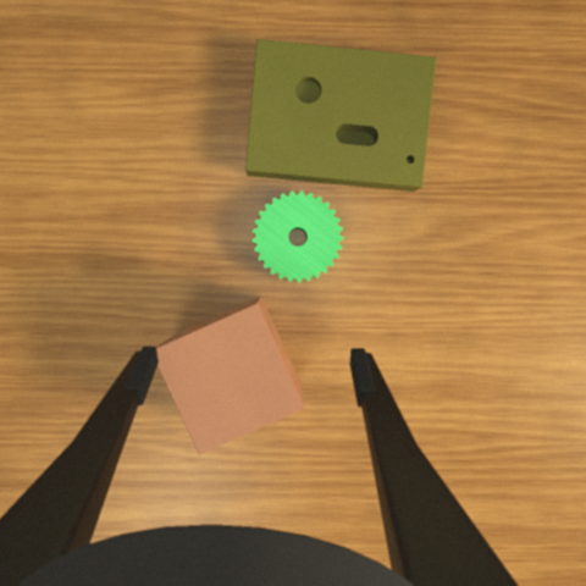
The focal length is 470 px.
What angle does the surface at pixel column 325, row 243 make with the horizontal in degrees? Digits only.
0
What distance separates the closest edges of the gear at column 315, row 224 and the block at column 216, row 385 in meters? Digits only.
0.015
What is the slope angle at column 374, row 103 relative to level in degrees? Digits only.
0
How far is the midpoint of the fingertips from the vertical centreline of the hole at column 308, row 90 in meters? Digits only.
0.137
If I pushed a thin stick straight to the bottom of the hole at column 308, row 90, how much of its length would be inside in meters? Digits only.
0.006
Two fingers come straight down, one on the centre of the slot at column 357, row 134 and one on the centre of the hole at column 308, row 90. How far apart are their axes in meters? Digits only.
0.038
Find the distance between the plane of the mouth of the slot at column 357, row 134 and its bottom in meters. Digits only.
0.014
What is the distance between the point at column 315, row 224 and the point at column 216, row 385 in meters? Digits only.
0.111
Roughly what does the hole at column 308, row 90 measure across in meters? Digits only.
0.015
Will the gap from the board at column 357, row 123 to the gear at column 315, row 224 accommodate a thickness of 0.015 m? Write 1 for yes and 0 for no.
0
